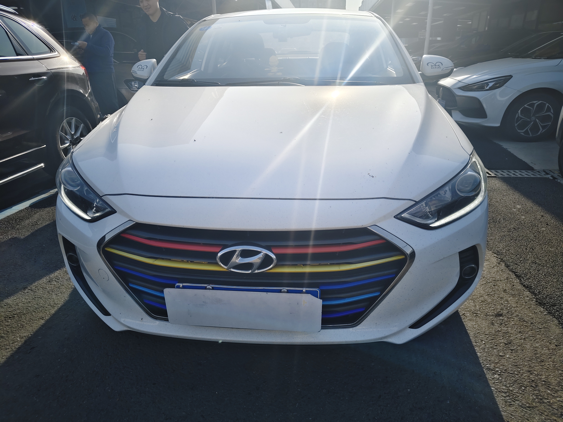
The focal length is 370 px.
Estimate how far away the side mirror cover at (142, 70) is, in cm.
249.9
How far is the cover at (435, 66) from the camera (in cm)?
233.7
